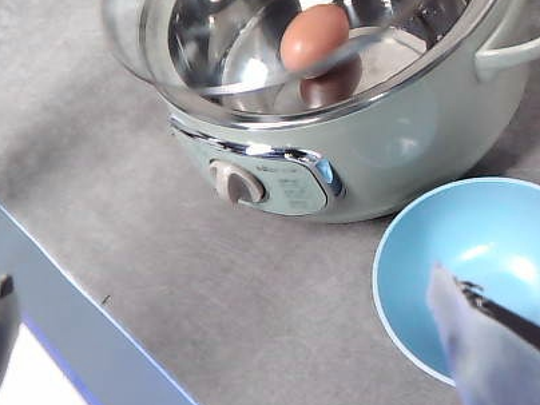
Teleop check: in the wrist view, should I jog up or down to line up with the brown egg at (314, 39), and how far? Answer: I'd say 0.010m up.
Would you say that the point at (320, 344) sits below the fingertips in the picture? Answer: Yes.
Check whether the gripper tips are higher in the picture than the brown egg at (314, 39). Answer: No.
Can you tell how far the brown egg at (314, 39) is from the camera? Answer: Looks like 0.414m.
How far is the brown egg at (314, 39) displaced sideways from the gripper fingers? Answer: My estimate is 0.058m to the right.
